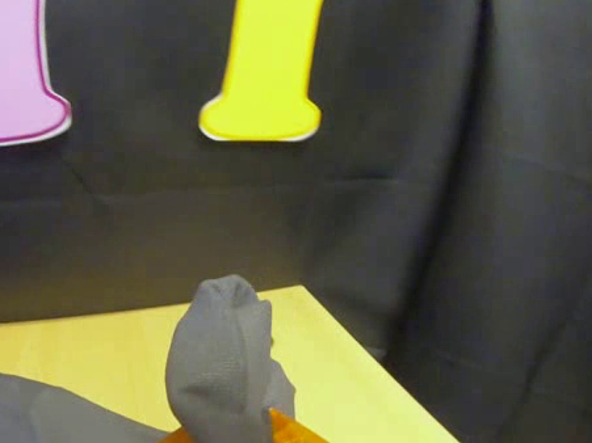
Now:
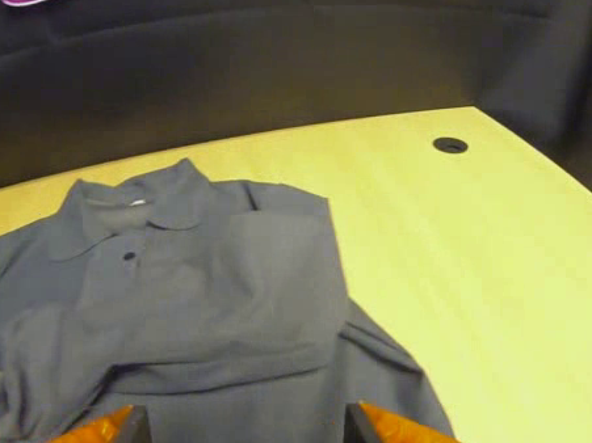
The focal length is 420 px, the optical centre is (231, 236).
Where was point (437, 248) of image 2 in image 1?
out of view
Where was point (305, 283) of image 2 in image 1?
out of view
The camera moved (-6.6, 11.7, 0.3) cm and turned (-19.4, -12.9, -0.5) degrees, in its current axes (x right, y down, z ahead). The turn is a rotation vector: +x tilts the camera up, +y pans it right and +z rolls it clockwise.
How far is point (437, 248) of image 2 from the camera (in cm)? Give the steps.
Match in image 1: out of view, so can't triangulate
Depth by eye ≈ 39.0 cm
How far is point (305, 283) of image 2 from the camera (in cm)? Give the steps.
Match in image 1: out of view, so can't triangulate
Depth by eye ≈ 34.4 cm
